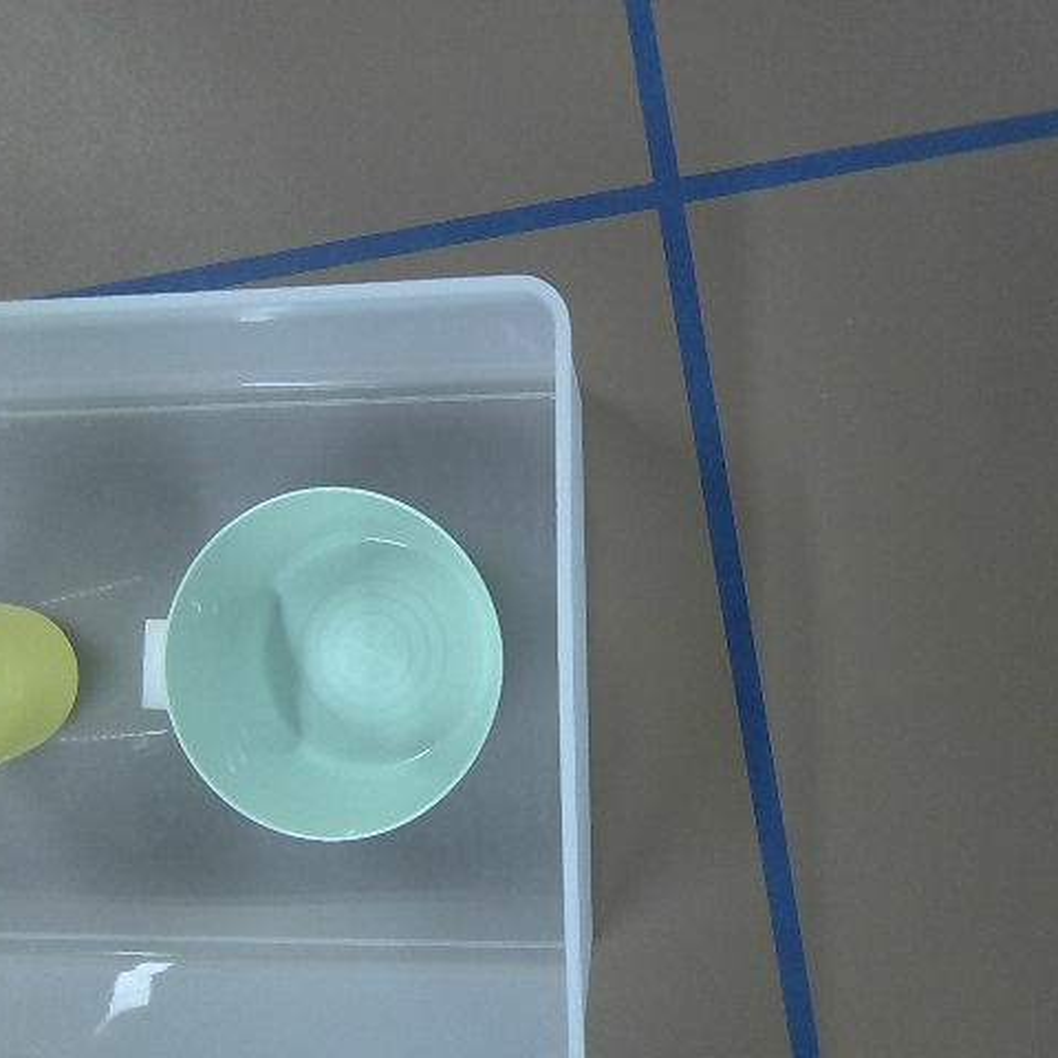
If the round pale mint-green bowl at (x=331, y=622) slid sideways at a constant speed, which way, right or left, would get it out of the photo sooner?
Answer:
left
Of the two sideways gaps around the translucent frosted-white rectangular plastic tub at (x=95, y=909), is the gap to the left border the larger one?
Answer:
no
